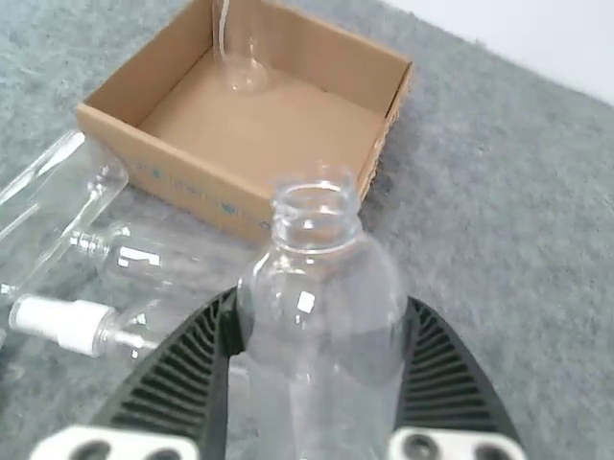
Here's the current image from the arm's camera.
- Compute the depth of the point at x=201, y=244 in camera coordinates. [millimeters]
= 267
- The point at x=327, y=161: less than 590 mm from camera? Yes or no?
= Yes.
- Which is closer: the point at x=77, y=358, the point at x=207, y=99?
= point at x=77, y=358
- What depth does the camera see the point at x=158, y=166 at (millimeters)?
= 254
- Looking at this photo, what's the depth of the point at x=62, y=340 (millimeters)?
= 223
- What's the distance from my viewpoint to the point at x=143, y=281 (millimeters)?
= 250
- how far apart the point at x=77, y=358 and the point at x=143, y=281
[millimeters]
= 51
